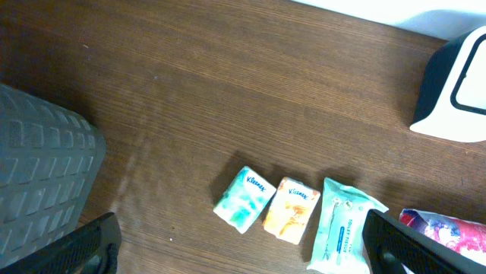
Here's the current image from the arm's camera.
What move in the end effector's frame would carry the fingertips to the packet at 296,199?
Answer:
70 millimetres to the right; 145 millimetres down; 188 millimetres forward
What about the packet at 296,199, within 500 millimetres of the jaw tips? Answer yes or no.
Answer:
Yes
